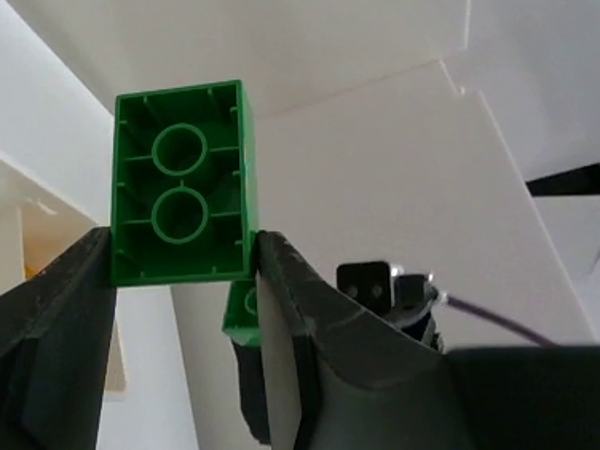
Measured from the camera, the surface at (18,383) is 2.7 inches away.
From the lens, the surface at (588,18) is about 40.5 inches away.
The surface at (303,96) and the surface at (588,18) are 18.4 inches apart.
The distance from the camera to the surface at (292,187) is 39.6 inches.
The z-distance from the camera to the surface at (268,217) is 39.2 inches.
